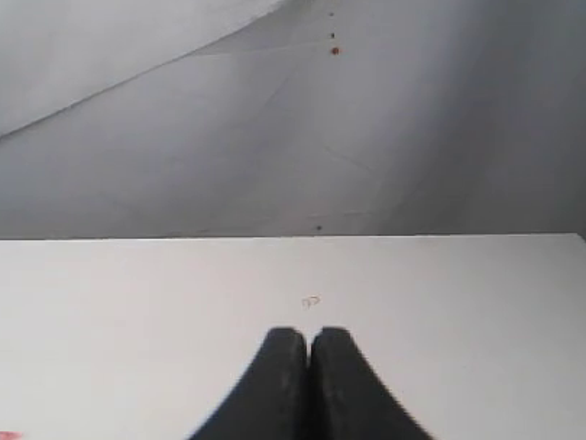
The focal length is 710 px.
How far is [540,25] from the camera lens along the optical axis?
839mm

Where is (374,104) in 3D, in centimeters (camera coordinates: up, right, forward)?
(14.4, 10.1, 88.8)

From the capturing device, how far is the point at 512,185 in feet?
3.012

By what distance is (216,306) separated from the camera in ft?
1.963

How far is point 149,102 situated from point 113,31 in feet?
0.308

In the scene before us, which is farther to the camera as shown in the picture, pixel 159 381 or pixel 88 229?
pixel 88 229

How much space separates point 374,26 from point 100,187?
0.405 metres

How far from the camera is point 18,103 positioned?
34.56 inches

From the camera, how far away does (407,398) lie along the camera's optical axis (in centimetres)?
48.2

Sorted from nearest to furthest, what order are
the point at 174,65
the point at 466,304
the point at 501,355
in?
1. the point at 501,355
2. the point at 466,304
3. the point at 174,65

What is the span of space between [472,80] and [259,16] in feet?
0.881

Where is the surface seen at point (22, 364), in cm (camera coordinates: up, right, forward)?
(-10.3, -19.3, 51.3)

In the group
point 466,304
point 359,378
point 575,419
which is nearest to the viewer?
point 359,378

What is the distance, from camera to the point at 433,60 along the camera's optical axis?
0.862 meters

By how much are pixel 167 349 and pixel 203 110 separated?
0.428m

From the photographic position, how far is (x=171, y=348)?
1.762 ft

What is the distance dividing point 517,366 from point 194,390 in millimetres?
233

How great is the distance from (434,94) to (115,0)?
39.5cm

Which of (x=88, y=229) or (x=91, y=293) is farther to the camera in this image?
(x=88, y=229)

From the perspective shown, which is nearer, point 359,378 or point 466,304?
point 359,378

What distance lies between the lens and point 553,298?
62.3cm

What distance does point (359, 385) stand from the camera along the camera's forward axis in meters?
0.095

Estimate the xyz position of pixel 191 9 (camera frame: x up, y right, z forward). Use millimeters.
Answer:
(244, -117, 830)
